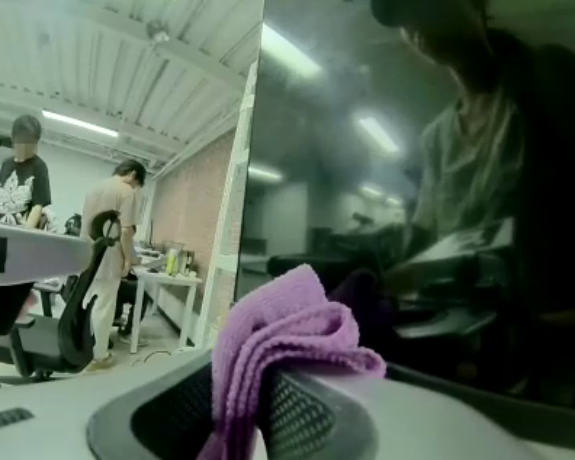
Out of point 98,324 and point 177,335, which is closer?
point 98,324

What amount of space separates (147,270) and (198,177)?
154.8 centimetres

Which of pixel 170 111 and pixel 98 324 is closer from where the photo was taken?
pixel 98 324

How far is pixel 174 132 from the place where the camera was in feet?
10.579

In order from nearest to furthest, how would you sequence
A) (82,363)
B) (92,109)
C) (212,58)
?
(82,363)
(212,58)
(92,109)

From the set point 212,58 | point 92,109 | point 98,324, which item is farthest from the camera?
point 92,109

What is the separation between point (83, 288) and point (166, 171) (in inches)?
152.72

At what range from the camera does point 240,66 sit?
1.927 meters

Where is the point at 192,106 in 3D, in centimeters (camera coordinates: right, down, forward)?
(-119.2, -169.3, 256.7)

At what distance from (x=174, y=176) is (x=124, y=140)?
3.934 ft

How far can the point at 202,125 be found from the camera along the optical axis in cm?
301.5

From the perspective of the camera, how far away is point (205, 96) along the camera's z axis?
2.385 metres

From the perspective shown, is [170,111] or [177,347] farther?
[170,111]

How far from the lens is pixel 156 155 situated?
147.13 inches

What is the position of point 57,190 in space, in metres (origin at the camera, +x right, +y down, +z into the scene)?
(-4.412, -0.918, 2.827)

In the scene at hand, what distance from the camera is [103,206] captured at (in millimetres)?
1152

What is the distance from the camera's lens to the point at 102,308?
1.130 metres

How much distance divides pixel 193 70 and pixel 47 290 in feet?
7.219

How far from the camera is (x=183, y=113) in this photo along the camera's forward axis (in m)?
2.721

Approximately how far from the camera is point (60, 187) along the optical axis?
112.94 inches

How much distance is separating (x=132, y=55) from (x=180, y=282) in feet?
8.014

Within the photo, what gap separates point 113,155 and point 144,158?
68.6 centimetres

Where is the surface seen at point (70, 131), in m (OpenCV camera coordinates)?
(-3.738, -1.937, 2.586)
